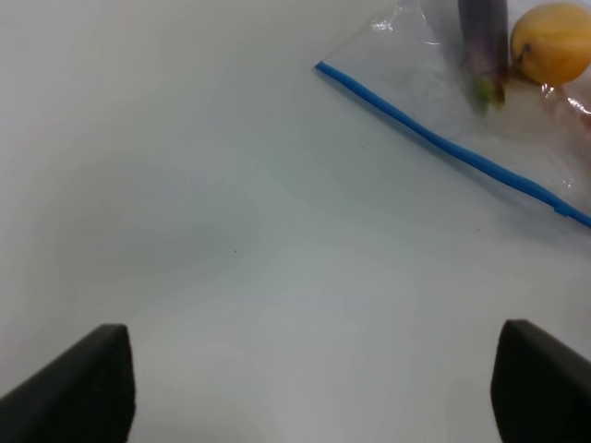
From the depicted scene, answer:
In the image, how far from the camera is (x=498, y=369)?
0.122 m

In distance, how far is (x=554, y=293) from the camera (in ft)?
1.159

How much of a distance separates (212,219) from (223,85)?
12.4 centimetres

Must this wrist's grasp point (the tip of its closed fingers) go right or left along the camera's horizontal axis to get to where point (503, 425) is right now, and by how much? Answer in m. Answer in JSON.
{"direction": "right", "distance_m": 0.039}

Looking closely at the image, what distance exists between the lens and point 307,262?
1.159 feet

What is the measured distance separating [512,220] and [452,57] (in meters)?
0.148

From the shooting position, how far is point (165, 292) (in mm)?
336

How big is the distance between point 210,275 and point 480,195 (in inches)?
7.64

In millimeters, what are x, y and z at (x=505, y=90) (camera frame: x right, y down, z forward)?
(155, -101, 427)

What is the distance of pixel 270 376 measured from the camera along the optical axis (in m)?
0.312

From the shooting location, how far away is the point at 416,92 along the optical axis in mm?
432

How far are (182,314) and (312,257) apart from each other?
0.286 ft

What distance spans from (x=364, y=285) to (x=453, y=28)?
24.8 centimetres

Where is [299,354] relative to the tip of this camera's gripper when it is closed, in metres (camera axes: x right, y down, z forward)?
(-0.004, 0.044, 0.197)

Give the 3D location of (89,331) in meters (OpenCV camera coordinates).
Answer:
(-0.120, 0.061, 0.320)

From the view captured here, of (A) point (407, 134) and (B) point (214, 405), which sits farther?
(A) point (407, 134)

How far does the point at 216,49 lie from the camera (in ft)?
1.497

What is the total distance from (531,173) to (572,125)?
0.055 m

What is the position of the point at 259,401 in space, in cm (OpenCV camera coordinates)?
(-2.2, 9.5, 30.4)

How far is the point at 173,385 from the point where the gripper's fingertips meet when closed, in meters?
0.204

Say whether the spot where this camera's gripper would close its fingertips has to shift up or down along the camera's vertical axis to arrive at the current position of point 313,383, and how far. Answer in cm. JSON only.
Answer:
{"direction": "down", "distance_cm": 5.8}

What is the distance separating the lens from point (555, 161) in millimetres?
405

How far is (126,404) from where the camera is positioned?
0.392ft
